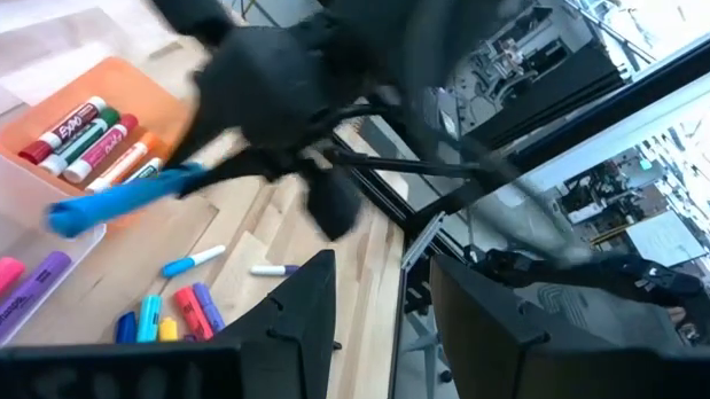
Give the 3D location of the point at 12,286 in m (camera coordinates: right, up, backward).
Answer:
(-0.287, -0.072, -0.306)

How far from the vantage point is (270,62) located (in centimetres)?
17.4

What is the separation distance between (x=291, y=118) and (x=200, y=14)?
98mm

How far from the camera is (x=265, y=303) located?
2.86 inches

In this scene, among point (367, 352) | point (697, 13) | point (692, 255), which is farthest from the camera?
point (692, 255)

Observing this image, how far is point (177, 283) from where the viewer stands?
41.6cm

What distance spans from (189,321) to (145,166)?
0.621 feet

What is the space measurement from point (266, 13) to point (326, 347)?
303.8 centimetres

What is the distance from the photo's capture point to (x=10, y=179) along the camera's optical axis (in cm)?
31.7

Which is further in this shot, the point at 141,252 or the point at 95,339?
the point at 141,252

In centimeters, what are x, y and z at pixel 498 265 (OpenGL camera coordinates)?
(34.2, -15.7, -88.2)

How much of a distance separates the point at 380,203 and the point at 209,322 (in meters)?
0.481

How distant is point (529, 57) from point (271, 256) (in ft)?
17.127

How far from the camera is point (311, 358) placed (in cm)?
6.9

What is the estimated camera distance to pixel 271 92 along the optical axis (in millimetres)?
175

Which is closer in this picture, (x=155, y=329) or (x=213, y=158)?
(x=155, y=329)

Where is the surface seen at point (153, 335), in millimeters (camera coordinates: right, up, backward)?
(-198, -133, -359)

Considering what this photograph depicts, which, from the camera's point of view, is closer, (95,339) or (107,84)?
(95,339)

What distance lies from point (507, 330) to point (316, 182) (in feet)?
0.588

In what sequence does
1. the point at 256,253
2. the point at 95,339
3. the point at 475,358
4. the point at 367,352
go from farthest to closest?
1. the point at 367,352
2. the point at 256,253
3. the point at 95,339
4. the point at 475,358

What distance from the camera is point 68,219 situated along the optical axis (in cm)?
16.3

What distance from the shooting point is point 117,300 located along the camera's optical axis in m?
0.363

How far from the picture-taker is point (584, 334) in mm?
63
